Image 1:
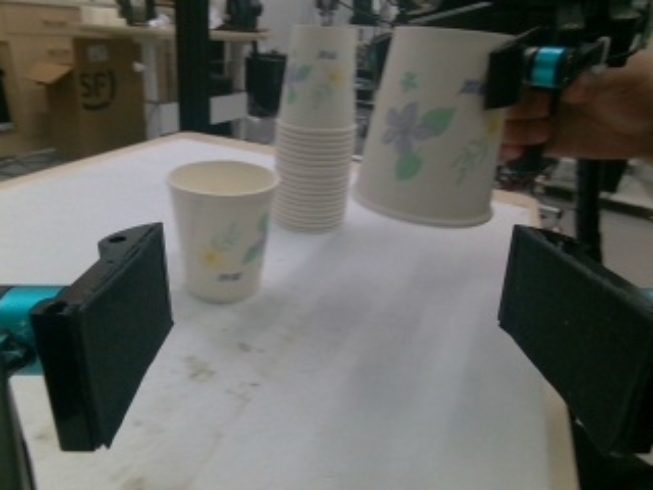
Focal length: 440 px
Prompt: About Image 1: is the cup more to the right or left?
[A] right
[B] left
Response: [B] left

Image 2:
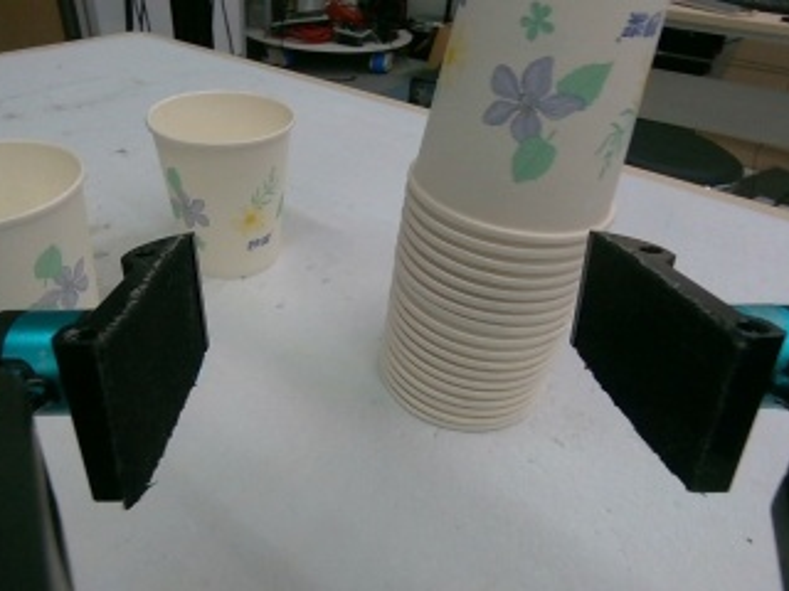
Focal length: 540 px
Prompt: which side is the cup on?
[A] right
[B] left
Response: [B] left

